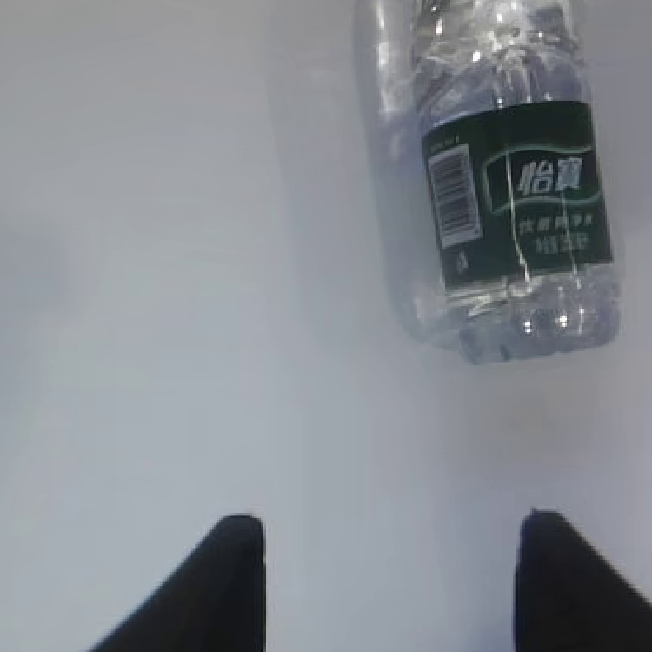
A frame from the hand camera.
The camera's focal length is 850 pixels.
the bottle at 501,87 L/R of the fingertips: right
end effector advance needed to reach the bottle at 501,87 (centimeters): 18.8
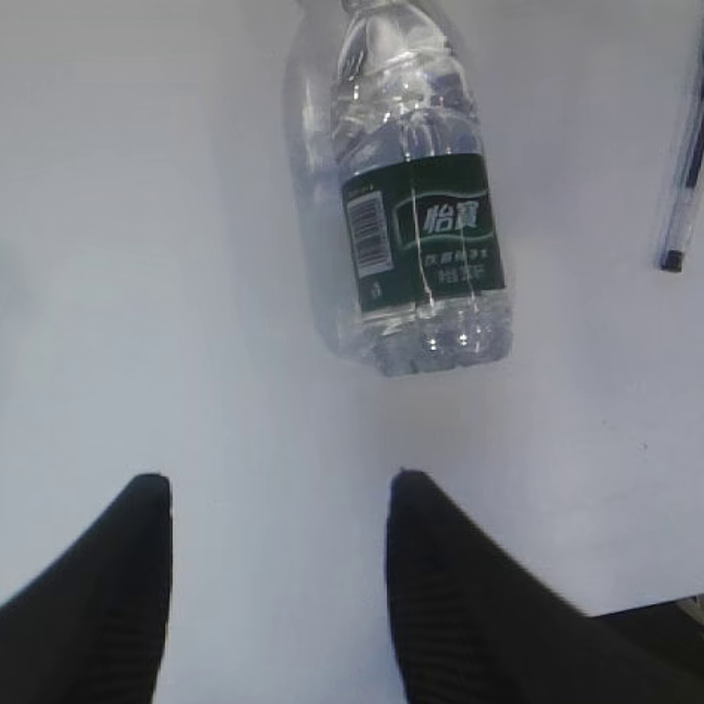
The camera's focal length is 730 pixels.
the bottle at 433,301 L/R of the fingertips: right
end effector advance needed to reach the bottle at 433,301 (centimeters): 16.4
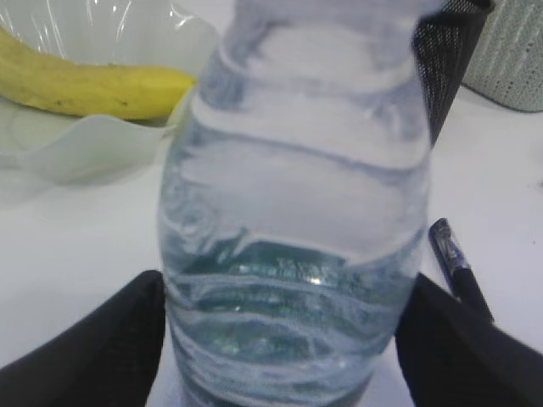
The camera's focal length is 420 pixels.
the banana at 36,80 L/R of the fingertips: left
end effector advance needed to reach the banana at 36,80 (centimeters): 19.6
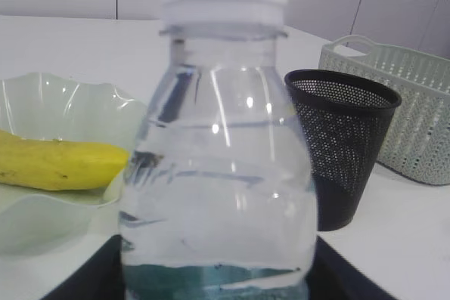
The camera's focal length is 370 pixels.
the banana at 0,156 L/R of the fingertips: left
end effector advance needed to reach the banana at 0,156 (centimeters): 15.9
